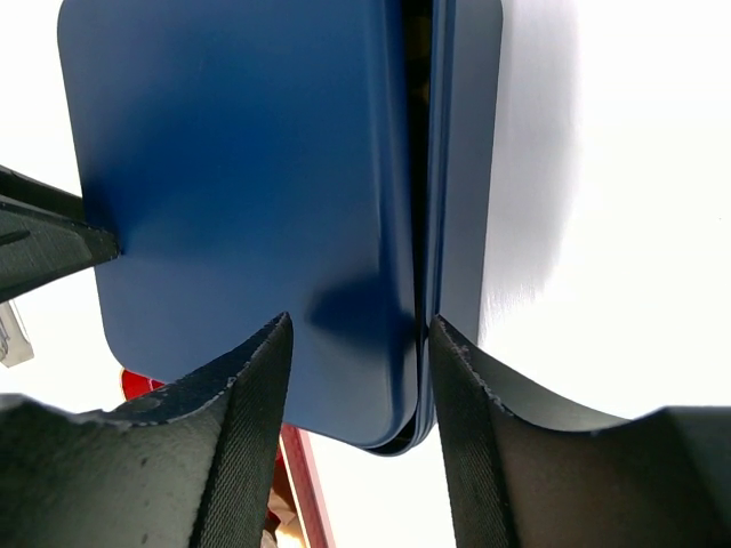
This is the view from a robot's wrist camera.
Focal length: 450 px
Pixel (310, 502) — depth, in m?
about 0.287 m
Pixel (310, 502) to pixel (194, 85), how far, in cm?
about 25.1 cm
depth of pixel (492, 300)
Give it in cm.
about 19.7 cm
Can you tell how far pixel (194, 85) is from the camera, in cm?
about 16.4 cm
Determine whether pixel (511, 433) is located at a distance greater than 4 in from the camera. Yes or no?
no
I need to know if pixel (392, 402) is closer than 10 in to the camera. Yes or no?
yes
